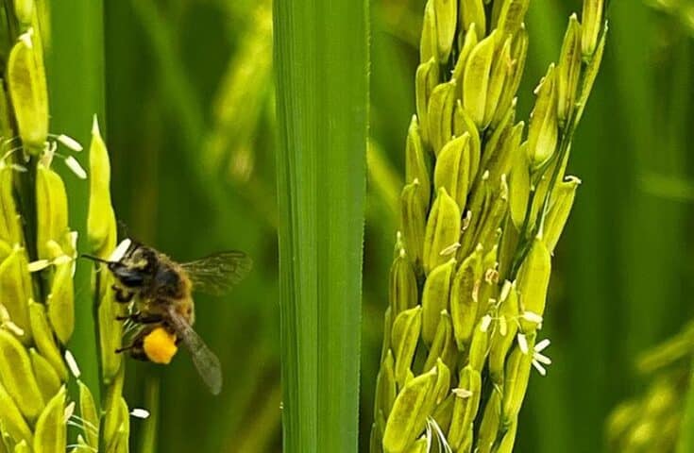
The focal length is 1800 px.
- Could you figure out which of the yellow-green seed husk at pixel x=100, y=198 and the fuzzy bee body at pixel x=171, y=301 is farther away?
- The fuzzy bee body
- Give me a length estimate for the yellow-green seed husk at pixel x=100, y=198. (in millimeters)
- 10 mm
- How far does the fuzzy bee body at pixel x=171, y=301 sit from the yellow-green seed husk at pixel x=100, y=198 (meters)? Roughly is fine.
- 0.05 m
